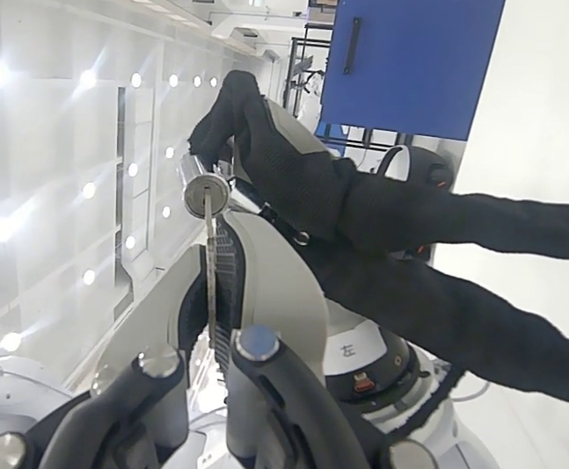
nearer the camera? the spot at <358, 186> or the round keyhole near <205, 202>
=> round keyhole near <205, 202>
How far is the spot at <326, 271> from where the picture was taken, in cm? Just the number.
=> 18
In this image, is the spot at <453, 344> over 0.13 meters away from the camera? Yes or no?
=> Yes.
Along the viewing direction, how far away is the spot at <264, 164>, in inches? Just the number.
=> 7
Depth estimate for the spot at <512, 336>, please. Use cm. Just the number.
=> 17
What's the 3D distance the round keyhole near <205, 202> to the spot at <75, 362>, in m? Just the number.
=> 6.52
